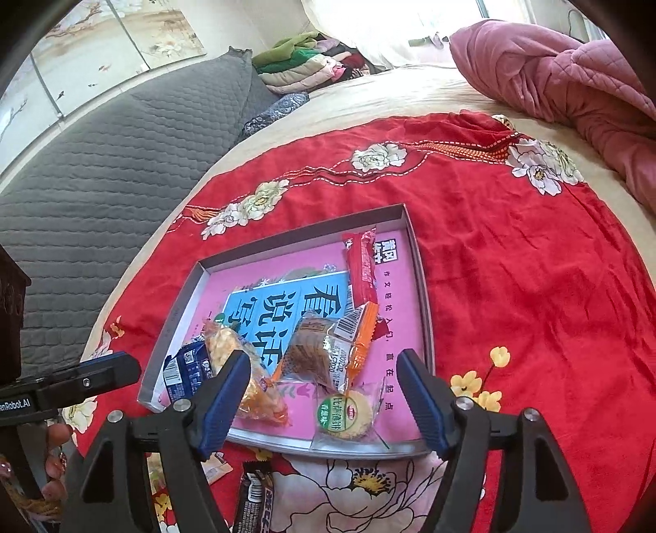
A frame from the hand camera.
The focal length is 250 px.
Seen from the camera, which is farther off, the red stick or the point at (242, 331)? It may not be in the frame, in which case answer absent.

The point at (242, 331).

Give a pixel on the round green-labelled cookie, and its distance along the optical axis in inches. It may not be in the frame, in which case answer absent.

(345, 414), 5.6 in

